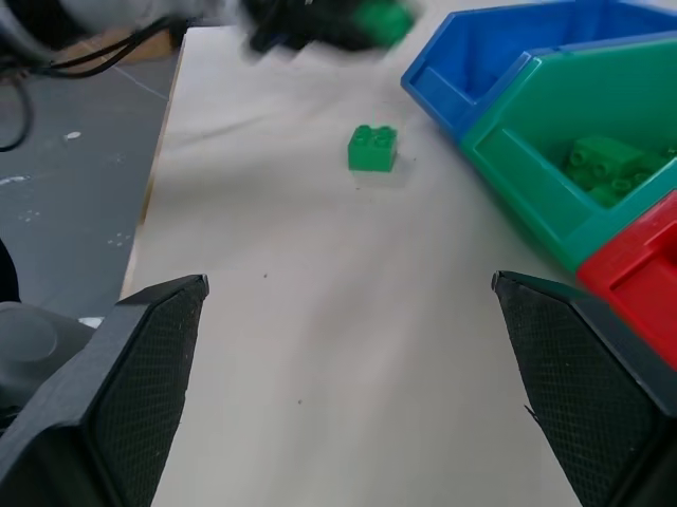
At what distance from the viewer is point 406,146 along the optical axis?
13.27 inches

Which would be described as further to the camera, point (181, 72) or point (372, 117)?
point (181, 72)

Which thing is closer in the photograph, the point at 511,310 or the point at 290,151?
the point at 511,310

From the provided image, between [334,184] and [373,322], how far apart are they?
13.1 cm

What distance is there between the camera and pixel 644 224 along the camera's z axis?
174mm

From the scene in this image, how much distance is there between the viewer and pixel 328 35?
0.977ft

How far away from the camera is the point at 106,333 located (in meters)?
0.068

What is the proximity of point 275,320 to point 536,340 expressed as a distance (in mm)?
149

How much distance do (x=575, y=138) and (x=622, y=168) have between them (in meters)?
0.047

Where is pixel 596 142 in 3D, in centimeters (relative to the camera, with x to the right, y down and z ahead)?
(16.5, -6.9, 25.8)

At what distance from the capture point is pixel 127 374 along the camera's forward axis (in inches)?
2.47

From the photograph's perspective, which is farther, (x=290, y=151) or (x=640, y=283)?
(x=290, y=151)

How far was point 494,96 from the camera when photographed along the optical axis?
265 millimetres

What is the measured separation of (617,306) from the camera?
0.577ft

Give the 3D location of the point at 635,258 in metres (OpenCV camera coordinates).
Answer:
(0.127, 0.002, 0.173)

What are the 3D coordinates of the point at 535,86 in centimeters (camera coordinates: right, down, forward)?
(12.3, -10.1, 25.1)

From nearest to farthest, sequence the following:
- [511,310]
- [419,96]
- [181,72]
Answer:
[511,310], [419,96], [181,72]

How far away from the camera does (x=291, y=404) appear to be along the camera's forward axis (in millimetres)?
179

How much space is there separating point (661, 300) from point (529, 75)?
14.9 centimetres

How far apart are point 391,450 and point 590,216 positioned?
14.1 cm

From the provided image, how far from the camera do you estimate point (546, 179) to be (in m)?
0.220

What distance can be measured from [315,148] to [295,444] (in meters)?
0.244

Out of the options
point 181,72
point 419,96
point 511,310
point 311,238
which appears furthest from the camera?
point 181,72
